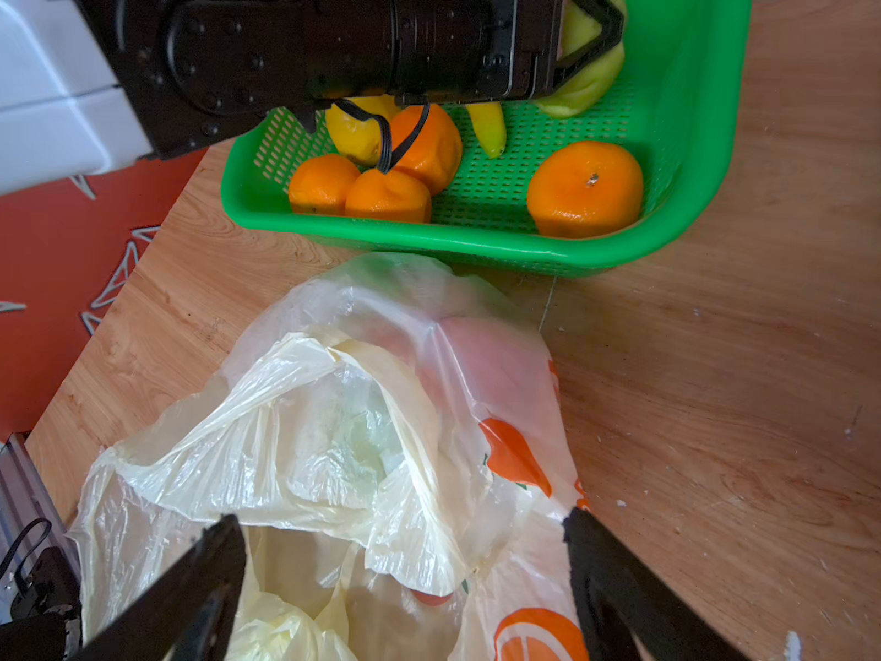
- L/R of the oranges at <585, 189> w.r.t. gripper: right
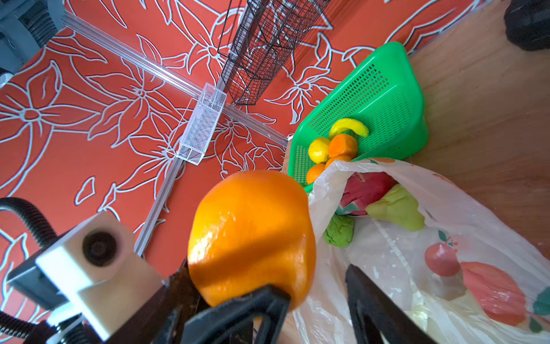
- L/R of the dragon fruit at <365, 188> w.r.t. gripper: right
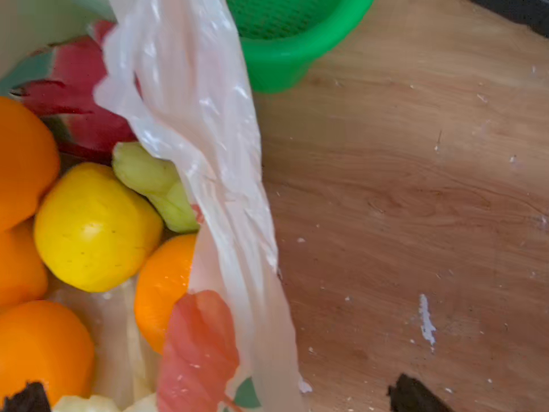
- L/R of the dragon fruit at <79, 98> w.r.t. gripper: left
